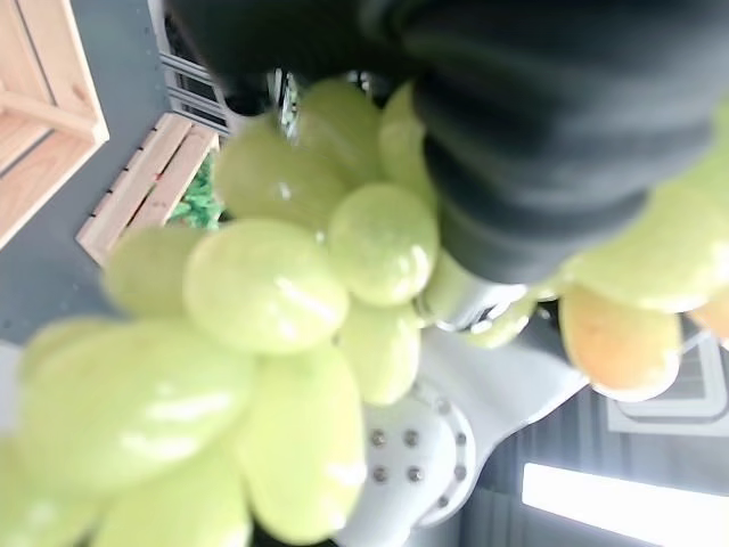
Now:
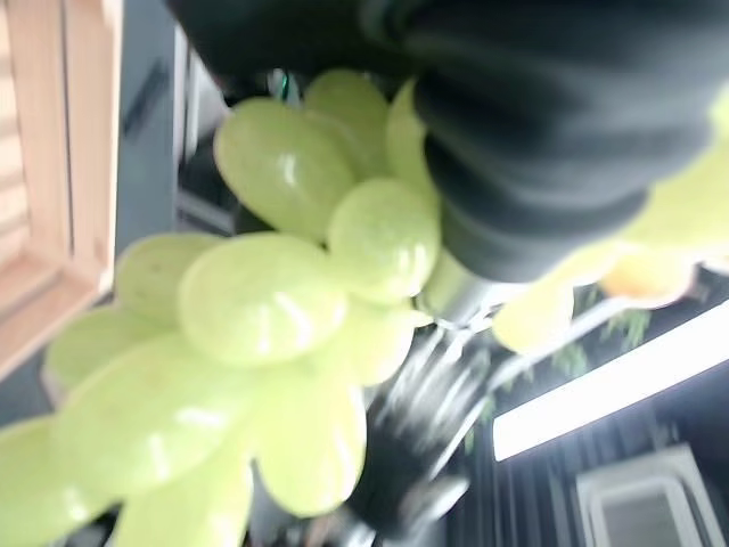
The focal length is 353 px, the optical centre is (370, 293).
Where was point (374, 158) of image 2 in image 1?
moved
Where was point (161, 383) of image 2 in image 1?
moved
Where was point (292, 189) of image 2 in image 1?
moved
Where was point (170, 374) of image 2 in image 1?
moved
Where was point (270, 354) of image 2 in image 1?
moved
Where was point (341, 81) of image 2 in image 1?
moved
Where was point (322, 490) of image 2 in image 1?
moved
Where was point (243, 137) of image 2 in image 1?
moved
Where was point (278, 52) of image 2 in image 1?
on the gripper
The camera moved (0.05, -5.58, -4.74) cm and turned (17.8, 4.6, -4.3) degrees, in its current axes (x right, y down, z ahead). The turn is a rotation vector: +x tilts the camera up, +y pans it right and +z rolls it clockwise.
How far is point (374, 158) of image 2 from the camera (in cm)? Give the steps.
Match in image 1: it moved, so can't triangulate
Estimated depth ≈ 8.3 cm
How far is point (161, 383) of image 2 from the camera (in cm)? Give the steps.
Match in image 1: it moved, so can't triangulate
Estimated depth ≈ 6.1 cm
